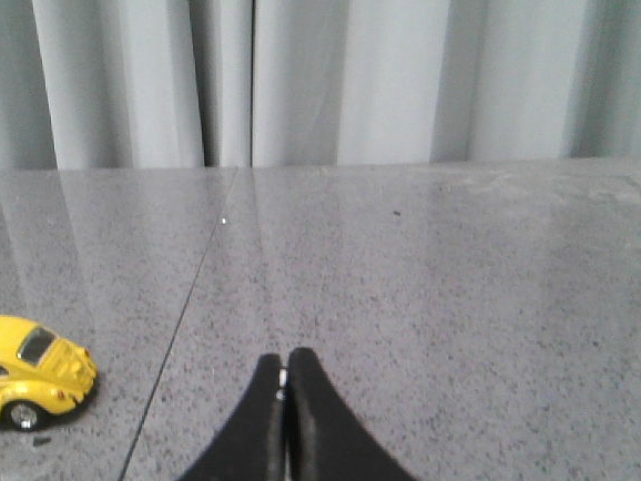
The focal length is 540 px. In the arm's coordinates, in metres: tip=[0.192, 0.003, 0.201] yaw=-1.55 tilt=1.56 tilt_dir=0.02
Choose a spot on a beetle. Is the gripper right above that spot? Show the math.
Beetle: pixel (3, 370)
Going straight down, the gripper lands: below the picture
Offset right in the picture ≈ -0.132 m
Offset up in the picture ≈ 0.109 m
Picture right, in the arm's axes = (cos(yaw), sin(yaw)) = (cos(-1.55), sin(-1.55)) = (0.021, -1.000)
Picture up, in the arm's axes = (-sin(yaw), cos(yaw)) = (1.000, 0.021)
Move = offset right × picture right + offset up × picture up = -0.132 × (0.021, -1.000) + 0.109 × (1.000, 0.021) = (0.106, 0.134) m
Target = tip + move = (0.192, 0.003) + (0.106, 0.134) = (0.298, 0.137) m
Distance to move = √(0.106² + 0.134²) = 0.171 m
Lined up (within 0.02 m)? 0.171 ≥ 0.02, so no
